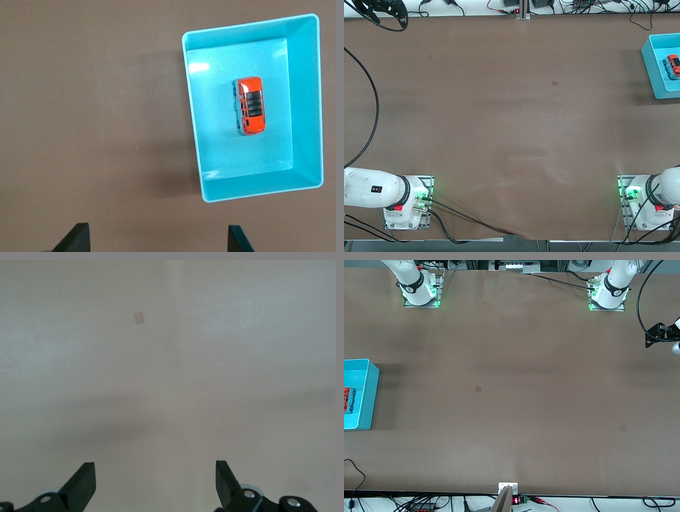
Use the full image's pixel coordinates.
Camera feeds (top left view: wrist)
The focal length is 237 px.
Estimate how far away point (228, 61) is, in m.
0.515
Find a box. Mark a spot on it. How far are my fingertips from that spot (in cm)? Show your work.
Where the fingertips would meet: pixel (161, 231), depth ≈ 16.4 cm
Box: pixel (254, 186), depth ≈ 50.6 cm
Forward = object depth - fingertip depth = 50.6 - 16.4 = 34.2 cm
Right of the fingertips ≈ 17.8 cm
Down from the fingertips ≈ 2.9 cm
Distance = √(forward² + right² + down²) = √(34.2² + 17.8² + 2.9²) = 38.7 cm
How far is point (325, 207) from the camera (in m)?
0.578
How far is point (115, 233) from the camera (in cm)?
58.8
